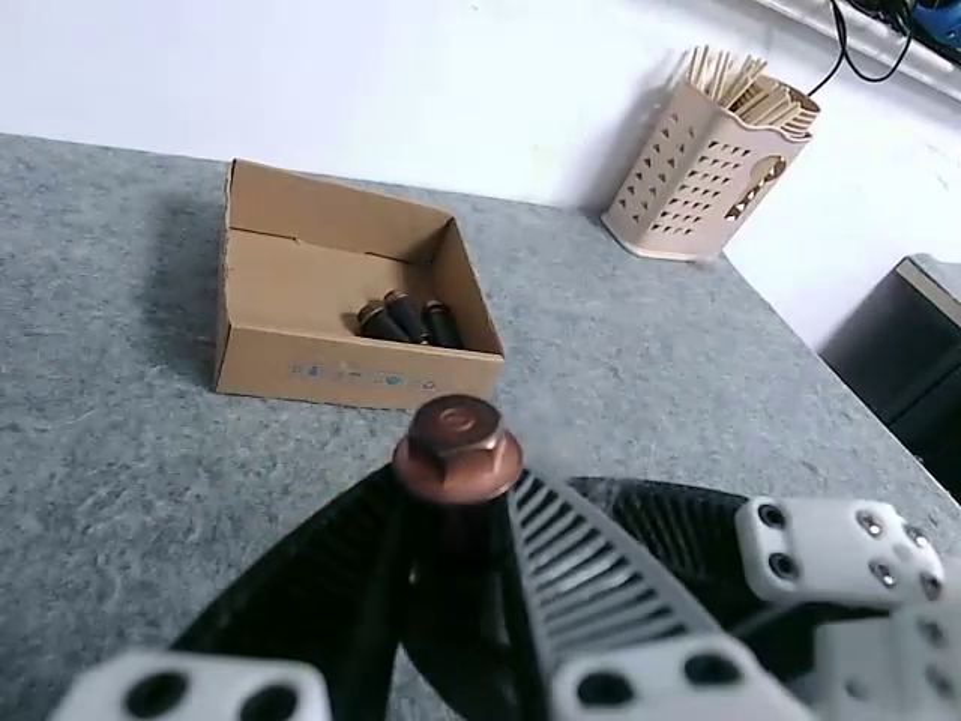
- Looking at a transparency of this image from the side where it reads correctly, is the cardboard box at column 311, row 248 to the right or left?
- left
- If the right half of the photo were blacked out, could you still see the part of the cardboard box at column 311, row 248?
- yes
